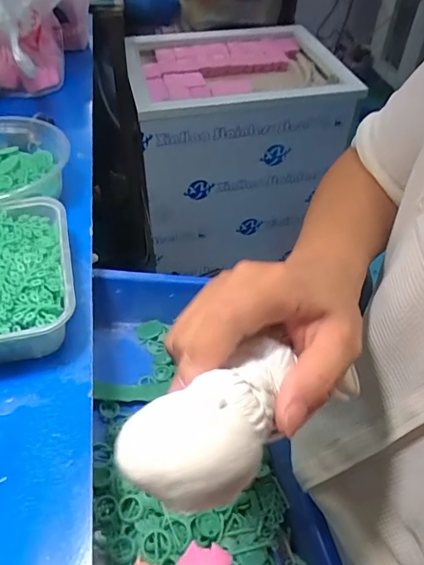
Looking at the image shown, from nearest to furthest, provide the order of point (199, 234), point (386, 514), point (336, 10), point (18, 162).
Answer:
point (386, 514) → point (18, 162) → point (199, 234) → point (336, 10)

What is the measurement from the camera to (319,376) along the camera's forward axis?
0.654 ft

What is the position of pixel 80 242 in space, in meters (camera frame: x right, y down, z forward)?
(-0.122, -0.037, 0.418)

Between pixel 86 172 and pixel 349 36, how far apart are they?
219.2 centimetres

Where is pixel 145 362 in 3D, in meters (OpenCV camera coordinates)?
(-0.074, 0.090, 0.503)

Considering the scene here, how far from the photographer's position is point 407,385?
27.1cm

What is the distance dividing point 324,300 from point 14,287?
0.21 metres

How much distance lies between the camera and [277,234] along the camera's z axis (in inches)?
49.50

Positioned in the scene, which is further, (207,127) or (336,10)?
(336,10)

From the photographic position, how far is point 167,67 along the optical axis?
1074 mm

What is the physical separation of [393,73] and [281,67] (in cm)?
125.9

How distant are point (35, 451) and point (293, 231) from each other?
1063 millimetres

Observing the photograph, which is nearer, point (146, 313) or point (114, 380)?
point (114, 380)

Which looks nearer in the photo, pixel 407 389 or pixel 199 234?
pixel 407 389

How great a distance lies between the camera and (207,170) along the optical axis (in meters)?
1.04

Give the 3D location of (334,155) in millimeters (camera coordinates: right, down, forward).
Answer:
(302, -313, 1124)

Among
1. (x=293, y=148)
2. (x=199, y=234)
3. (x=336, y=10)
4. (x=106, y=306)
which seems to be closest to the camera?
(x=106, y=306)

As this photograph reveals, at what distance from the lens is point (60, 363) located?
33.0 cm

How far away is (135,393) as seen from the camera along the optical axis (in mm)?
462

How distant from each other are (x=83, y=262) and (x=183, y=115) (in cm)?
61.6

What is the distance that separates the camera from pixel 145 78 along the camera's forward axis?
1.04 m

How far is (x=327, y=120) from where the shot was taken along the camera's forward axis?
1035 mm

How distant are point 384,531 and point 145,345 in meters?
0.30
